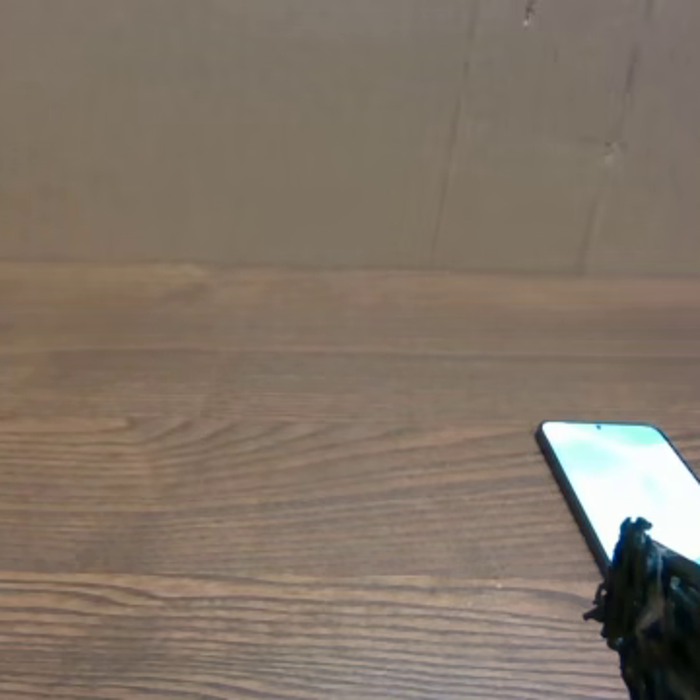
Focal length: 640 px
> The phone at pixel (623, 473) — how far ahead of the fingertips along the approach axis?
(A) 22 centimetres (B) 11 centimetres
A
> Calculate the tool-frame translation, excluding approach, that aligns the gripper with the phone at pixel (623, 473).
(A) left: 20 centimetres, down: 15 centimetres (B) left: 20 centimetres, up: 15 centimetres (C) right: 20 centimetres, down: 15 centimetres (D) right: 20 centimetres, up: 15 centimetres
C
